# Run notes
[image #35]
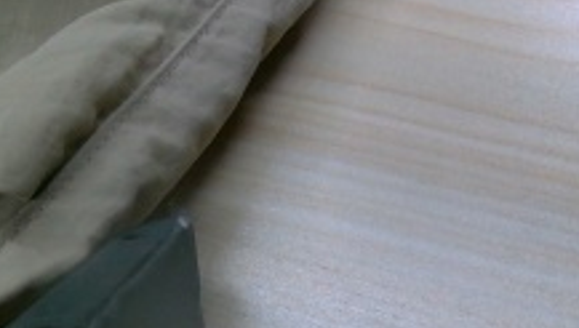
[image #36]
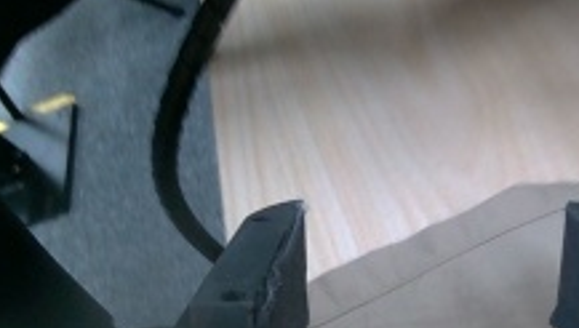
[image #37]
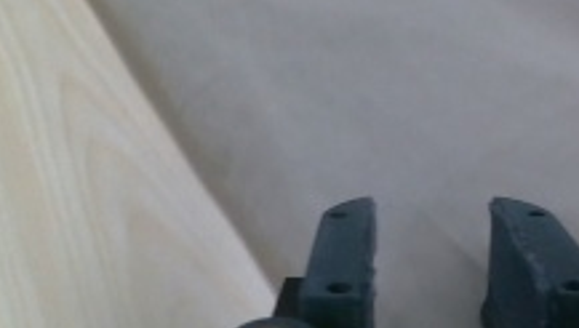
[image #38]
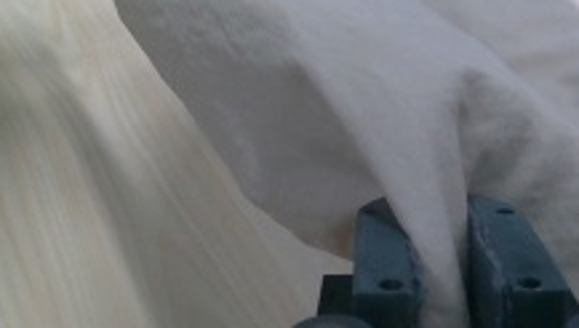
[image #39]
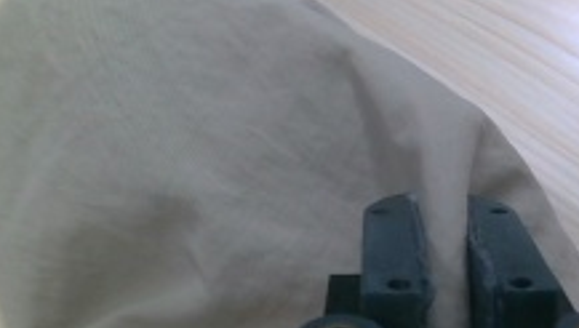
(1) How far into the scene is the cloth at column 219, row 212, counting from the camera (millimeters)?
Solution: 127 millimeters
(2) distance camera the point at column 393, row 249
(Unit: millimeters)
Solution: 85 millimeters
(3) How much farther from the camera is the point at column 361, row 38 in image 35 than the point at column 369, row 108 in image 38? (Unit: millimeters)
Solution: 63 millimeters
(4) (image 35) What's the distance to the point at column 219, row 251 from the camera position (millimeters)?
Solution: 141 millimeters
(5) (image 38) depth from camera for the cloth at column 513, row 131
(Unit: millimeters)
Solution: 124 millimeters
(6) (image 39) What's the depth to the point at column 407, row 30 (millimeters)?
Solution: 308 millimeters
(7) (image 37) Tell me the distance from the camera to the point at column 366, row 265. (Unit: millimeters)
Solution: 79 millimeters
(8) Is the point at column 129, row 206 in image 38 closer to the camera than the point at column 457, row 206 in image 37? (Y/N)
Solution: N
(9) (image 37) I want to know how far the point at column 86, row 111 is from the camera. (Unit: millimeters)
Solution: 238 millimeters
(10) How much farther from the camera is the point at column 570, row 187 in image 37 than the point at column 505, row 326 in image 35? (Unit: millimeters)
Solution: 21 millimeters
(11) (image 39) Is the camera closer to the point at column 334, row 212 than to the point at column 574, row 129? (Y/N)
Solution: Y
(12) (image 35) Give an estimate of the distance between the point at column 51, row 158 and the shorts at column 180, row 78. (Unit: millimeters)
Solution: 32 millimeters
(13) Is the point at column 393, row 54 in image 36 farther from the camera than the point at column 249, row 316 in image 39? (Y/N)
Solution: Y
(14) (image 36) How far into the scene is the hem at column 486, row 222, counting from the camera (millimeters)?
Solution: 146 millimeters
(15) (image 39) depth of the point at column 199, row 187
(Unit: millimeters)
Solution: 130 millimeters
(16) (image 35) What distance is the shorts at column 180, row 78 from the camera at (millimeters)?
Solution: 134 millimeters
